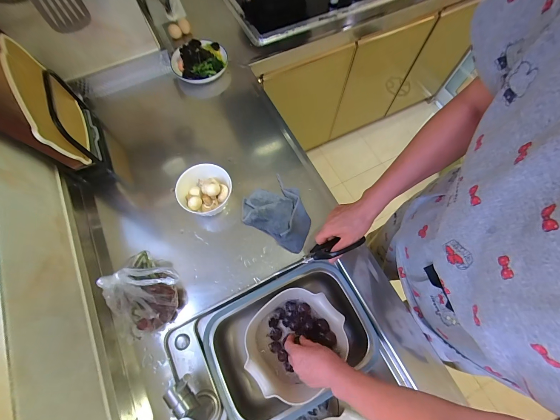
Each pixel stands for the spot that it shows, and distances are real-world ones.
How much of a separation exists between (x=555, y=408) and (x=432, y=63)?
170.0 centimetres

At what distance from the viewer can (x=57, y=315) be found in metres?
0.430

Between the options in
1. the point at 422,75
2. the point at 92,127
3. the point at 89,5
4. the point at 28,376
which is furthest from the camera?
the point at 422,75

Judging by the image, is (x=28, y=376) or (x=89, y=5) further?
(x=89, y=5)

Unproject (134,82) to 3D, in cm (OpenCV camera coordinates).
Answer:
(-45.9, -40.2, 79.2)

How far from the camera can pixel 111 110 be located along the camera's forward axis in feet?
2.654

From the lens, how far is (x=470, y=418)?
267 millimetres

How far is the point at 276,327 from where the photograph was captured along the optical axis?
0.595 metres

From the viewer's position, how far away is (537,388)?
0.732ft

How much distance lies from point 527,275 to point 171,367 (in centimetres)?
58.5

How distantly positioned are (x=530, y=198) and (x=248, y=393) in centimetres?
61.2

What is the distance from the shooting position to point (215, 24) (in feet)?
3.173

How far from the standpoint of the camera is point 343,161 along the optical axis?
5.335ft

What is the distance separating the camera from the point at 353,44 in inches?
39.14

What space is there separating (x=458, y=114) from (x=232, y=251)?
50.2 cm

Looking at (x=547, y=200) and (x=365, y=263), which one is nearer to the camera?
(x=547, y=200)

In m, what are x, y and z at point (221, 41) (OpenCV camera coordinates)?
(-0.235, -0.678, 1.015)

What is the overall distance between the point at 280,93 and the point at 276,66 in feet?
0.536

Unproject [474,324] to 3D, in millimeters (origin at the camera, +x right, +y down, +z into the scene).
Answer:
(210, 124, 271)

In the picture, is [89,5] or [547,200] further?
[89,5]

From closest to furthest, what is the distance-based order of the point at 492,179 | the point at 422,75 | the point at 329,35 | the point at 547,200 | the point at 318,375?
the point at 547,200, the point at 492,179, the point at 318,375, the point at 329,35, the point at 422,75

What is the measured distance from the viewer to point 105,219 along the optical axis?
2.391 ft

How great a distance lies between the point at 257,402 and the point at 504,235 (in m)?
0.568
